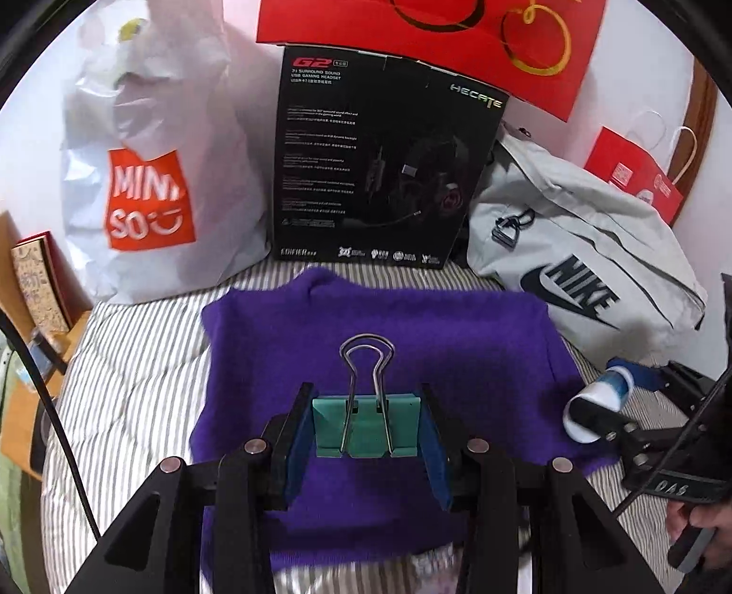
**Is the spot at (x=351, y=99) more remote from the camera than the spot at (x=473, y=302)?
(A) No (B) Yes**
(A)

**Give me the depth of the spot at (x=418, y=446).
(A) 4.7 cm (B) 10.2 cm**
(B)

**Is the spot at (x=375, y=493) in front of the spot at (x=470, y=404), as seen from the camera?
(A) Yes (B) No**
(A)

**Which is further off, the spot at (x=297, y=108) or the spot at (x=274, y=235)?
(A) the spot at (x=274, y=235) (B) the spot at (x=297, y=108)**
(A)

**Roughly how far is the spot at (x=274, y=235) from the spot at (x=351, y=99) in the actual scene?
(A) 16.0 cm (B) 8.9 cm (C) 28.8 cm (D) 51.7 cm**
(A)

**What's the spatial distance between the spot at (x=473, y=302) and the spot at (x=375, y=493)?
(A) 6.0 cm (B) 11.0 cm (C) 20.3 cm (D) 3.3 cm**
(C)

